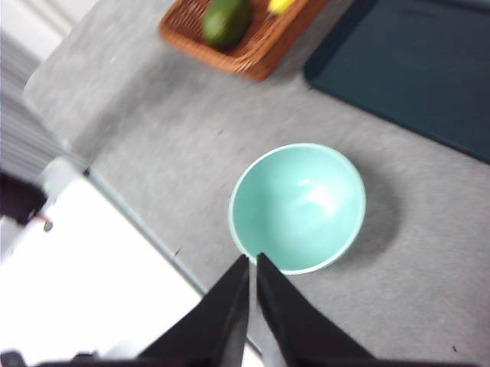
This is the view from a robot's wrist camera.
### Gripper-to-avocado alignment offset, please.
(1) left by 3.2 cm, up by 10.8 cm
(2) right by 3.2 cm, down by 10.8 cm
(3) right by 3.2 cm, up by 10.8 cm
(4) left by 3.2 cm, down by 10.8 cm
(1) left by 3.2 cm, up by 10.8 cm

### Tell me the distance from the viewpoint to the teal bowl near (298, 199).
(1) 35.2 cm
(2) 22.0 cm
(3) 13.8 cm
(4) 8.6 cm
(1) 35.2 cm

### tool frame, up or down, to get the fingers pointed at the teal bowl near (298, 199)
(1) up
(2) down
(2) down

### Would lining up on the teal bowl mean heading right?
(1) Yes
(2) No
(1) Yes

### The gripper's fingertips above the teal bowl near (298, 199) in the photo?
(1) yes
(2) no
(2) no

